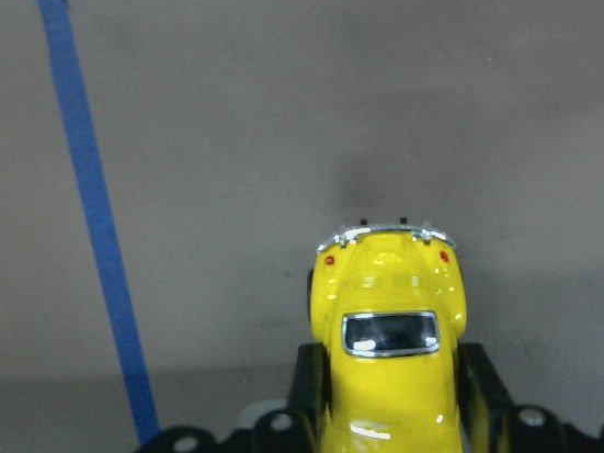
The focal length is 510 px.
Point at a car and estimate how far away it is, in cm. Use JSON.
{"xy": [386, 293], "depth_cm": 14.0}
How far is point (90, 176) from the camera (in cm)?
18.2
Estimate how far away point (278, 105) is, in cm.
17.5
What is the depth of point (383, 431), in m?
0.13
